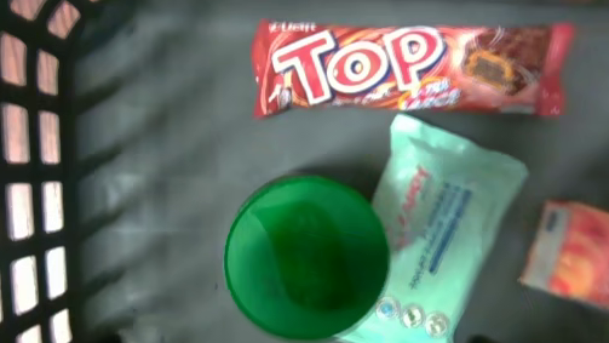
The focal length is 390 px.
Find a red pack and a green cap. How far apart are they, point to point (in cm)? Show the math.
Red pack: at (415, 67), depth ≈ 20.7 cm
Green cap: at (305, 255), depth ≈ 15.0 cm
Gap across the image ≈ 11.2 cm
Depth gap = 20.7 - 15.0 = 5.7 cm
Straight-line distance = sqrt(gap across the image^2 + depth gap^2) = sqrt(11.2^2 + 5.7^2) = 12.6 cm
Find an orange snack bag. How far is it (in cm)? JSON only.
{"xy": [601, 259], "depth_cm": 21.2}
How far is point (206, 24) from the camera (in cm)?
22.0
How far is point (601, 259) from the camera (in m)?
0.212
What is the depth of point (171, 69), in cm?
22.1
